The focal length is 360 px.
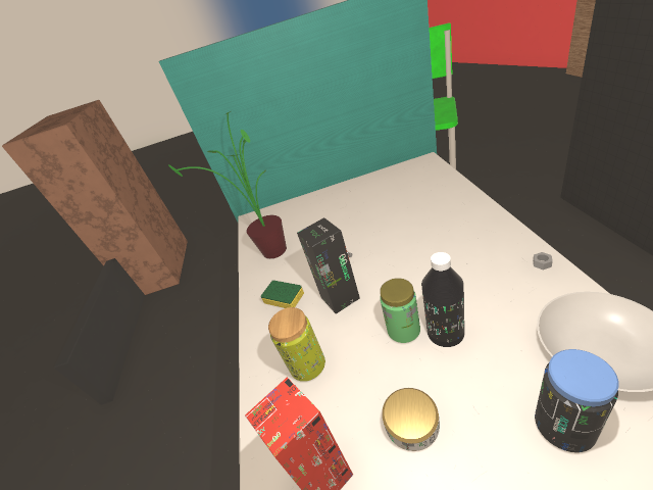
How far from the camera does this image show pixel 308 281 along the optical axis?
0.879m

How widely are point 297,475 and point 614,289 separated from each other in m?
1.528

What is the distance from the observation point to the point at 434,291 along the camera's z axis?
0.575m

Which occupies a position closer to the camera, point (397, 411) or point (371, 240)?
point (397, 411)

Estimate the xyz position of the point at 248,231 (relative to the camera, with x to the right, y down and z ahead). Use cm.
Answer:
(-21.1, -3.7, 95.9)

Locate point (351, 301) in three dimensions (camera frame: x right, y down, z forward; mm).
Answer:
(55, 125, 782)

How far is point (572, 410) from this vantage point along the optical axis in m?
0.420

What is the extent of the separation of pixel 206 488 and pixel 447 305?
1131mm

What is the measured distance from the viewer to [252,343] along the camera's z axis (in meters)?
0.770

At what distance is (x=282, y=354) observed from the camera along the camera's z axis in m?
0.620

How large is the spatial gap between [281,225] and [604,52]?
146.5 cm

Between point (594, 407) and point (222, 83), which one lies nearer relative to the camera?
point (594, 407)

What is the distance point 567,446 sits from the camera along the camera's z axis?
0.472 meters

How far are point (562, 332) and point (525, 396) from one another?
0.141 m

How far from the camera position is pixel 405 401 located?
0.556 meters

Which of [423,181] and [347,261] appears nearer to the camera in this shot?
[347,261]

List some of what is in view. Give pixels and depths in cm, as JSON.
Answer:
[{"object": "sponge", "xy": [282, 294], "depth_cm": 82.5}, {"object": "bowl", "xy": [603, 334], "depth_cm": 59.2}, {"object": "jar", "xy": [575, 399], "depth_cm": 41.0}, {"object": "box", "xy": [330, 263], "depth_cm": 70.0}]

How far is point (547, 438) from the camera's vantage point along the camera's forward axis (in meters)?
0.492
